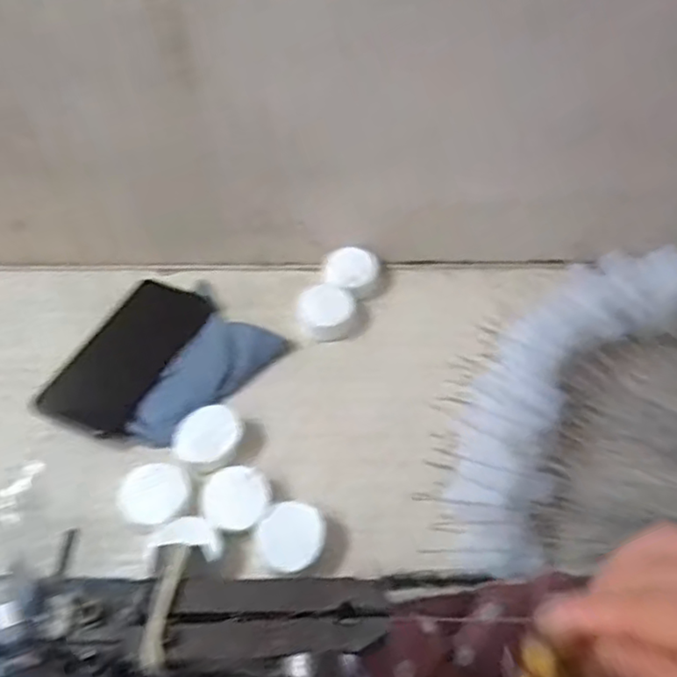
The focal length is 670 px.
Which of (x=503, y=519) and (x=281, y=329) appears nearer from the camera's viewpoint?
(x=503, y=519)

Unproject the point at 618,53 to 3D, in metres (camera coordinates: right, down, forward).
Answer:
(0.204, -0.207, 0.485)

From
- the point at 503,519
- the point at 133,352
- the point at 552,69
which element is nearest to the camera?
the point at 503,519

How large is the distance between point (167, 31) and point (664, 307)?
1.458 ft

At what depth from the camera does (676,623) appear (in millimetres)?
242

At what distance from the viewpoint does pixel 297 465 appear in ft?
1.704

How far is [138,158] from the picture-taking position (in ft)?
1.814

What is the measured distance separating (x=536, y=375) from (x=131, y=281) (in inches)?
14.76

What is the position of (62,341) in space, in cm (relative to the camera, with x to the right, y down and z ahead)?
(-24.8, 0.3, 60.1)

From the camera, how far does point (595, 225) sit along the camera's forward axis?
0.577 metres

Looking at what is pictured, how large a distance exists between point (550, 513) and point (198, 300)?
13.86 inches

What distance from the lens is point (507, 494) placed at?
0.457 meters

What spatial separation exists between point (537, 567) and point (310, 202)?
0.357m

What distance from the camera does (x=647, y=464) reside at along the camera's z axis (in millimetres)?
494

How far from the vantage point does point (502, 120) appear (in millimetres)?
559

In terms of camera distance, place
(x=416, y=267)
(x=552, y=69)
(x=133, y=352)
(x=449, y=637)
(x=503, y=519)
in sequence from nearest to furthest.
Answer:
(x=449, y=637) < (x=503, y=519) < (x=552, y=69) < (x=133, y=352) < (x=416, y=267)

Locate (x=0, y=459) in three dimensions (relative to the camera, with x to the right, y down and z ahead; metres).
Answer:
(-0.269, 0.096, 0.532)

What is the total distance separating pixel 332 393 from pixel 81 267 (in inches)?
11.05

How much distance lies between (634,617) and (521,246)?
41.1 centimetres

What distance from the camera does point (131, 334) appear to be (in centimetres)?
58.1

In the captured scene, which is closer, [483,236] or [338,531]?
[338,531]

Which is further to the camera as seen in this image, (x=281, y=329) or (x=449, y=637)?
(x=281, y=329)

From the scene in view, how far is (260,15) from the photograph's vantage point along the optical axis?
475 millimetres
